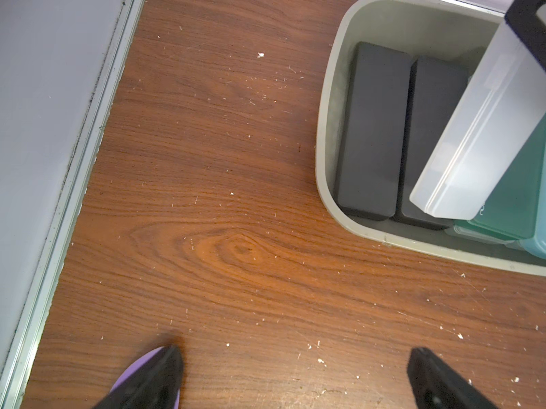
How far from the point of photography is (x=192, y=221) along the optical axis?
0.283 meters

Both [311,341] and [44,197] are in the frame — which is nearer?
[311,341]

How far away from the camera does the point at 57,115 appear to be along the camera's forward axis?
0.307 metres

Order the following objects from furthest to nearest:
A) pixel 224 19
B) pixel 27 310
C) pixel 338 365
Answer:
1. pixel 224 19
2. pixel 27 310
3. pixel 338 365

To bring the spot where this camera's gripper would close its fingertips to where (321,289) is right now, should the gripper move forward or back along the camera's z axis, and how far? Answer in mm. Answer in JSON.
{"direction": "forward", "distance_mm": 169}

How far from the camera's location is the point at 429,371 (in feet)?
0.230

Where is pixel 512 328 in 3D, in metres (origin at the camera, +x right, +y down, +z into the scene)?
(0.292, 0.141, 0.245)

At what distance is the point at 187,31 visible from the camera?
337 mm

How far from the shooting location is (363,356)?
0.246 metres

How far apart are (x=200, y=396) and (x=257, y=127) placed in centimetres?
29.7

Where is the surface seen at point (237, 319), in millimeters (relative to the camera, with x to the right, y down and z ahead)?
(-39, 122, 259)

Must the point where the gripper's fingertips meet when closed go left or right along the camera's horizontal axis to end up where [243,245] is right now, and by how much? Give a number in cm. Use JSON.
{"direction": "left", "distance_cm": 4.3}

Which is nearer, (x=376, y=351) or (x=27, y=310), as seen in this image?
(x=376, y=351)

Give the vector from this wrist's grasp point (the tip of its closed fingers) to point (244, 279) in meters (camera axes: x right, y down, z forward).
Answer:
(-0.040, 0.027, 0.175)

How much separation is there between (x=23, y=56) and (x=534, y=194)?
1.884 ft

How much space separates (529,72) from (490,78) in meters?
0.019

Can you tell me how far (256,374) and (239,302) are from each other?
0.074 metres

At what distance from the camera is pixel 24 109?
0.284m

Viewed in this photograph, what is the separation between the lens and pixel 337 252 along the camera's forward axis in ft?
0.882

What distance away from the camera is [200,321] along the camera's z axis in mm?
260

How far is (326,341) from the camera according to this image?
0.822 feet

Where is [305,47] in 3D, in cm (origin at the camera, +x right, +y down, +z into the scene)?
(4.7, -20.5, 32.8)

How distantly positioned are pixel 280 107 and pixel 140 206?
0.208 m

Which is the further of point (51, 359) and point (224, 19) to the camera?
point (224, 19)

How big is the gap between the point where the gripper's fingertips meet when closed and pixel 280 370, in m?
0.194

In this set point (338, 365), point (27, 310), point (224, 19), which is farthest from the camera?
point (224, 19)

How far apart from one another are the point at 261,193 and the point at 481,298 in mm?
295
